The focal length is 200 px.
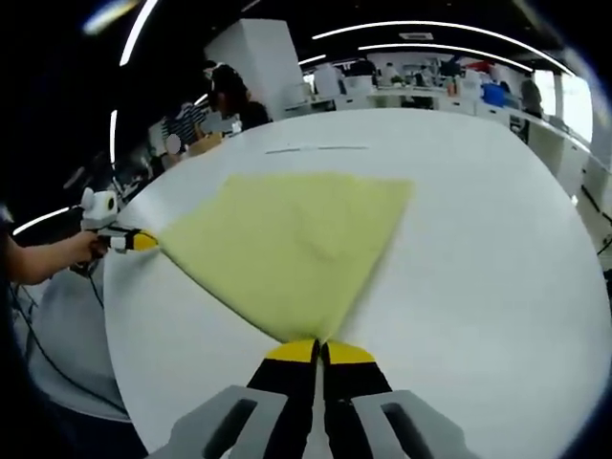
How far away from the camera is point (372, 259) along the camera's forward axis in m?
0.158

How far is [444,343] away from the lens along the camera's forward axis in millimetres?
98

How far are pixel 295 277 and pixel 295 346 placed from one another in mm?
71

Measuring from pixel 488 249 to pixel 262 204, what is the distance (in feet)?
0.913

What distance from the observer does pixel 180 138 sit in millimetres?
1412

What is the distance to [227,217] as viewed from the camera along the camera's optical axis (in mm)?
282

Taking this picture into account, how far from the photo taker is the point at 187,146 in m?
1.186

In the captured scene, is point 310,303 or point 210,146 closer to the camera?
point 310,303

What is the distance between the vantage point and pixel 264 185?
1.086 feet

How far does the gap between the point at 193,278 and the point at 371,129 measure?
0.529 metres

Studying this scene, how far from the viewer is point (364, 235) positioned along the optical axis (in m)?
0.179

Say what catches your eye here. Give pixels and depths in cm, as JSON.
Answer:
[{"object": "garment", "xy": [287, 244], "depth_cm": 19.8}]

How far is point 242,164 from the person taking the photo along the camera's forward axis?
1.636ft

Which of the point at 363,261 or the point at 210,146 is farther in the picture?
the point at 210,146

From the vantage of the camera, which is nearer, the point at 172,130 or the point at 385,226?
the point at 385,226

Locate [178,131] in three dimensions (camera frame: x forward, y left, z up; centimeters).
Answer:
(137.2, 130.6, 107.8)

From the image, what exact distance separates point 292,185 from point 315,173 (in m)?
0.047

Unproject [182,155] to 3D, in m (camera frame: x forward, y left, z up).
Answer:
(1.390, 1.191, 0.798)
